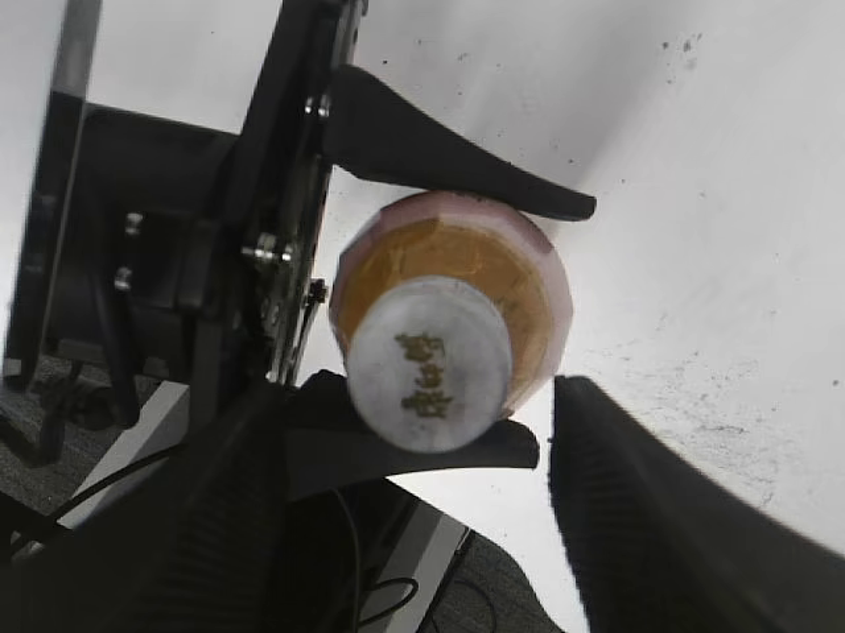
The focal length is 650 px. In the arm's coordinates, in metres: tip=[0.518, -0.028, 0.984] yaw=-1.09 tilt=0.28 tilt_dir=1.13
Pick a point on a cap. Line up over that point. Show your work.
Cap: pixel (425, 365)
Spot straight below the gripper: (419, 427)
Offset right in the picture ≈ 0.003 m
Offset up in the picture ≈ 0.016 m
Picture right, in the arm's axes = (cos(yaw), sin(yaw)) = (cos(-1.09), sin(-1.09)) = (0.462, -0.887)
Picture up, in the arm's axes = (-sin(yaw), cos(yaw)) = (0.887, 0.462)
Move = offset right × picture right + offset up × picture up = 0.003 × (0.462, -0.887) + 0.016 × (0.887, 0.462) = (0.016, 0.005) m
New position = tip + move = (0.518, -0.028) + (0.016, 0.005) = (0.534, -0.023) m
Distance to move = √(0.016² + 0.005²) = 0.017 m
Lined up already (within 0.02 m)? 0.017 < 0.02, so yes
